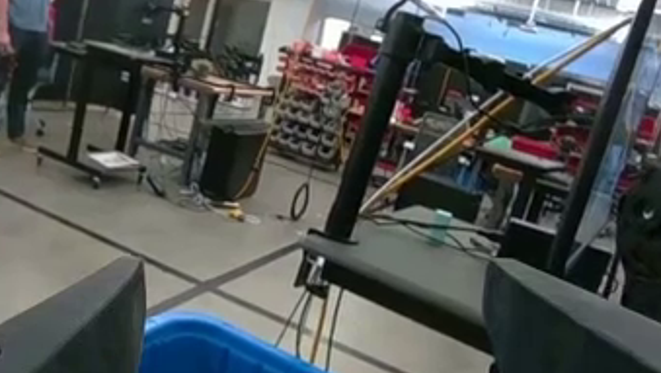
Prompt: Estimate the camera's range to the spot at pixel x=104, y=206. I need it in feet.
Response: 12.8

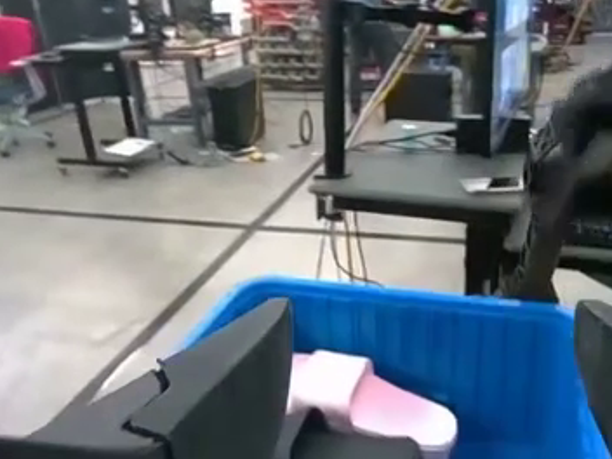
Prompt: Estimate the camera's range to the pale pink slide at x=365, y=402. I need it in feet.
Response: 2.2

